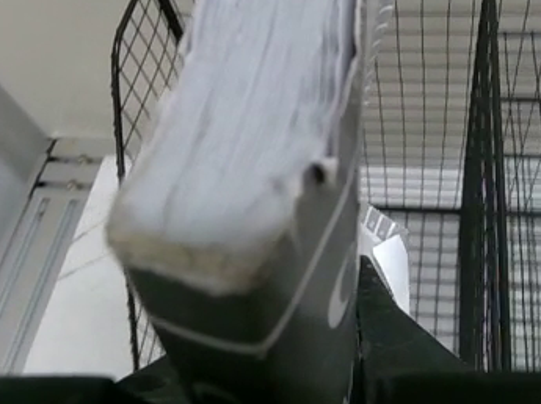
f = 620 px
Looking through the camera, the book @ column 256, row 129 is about 5.2 cm away.
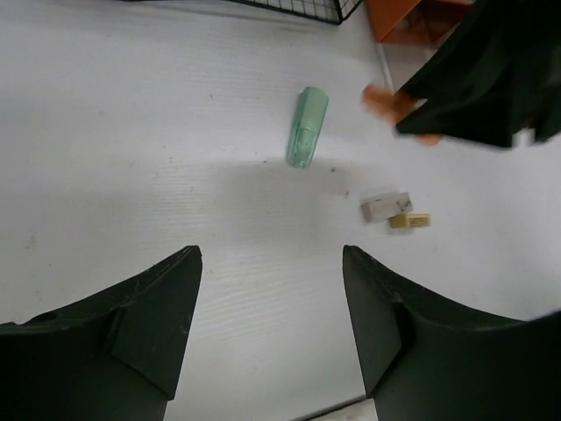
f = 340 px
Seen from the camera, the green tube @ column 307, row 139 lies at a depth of 32.0 cm.
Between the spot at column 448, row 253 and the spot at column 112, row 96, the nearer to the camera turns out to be the spot at column 112, row 96.
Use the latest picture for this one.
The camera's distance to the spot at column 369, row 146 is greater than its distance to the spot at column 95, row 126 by 10.4 cm.
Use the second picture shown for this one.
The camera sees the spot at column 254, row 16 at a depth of 33.7 cm.
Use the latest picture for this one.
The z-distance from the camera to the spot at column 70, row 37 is 26.3 cm.
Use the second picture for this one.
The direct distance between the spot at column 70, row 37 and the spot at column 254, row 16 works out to 16.6 cm.
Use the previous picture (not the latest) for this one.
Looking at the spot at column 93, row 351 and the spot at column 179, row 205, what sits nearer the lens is the spot at column 179, row 205.
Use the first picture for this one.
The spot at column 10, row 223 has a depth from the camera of 61.4 cm.
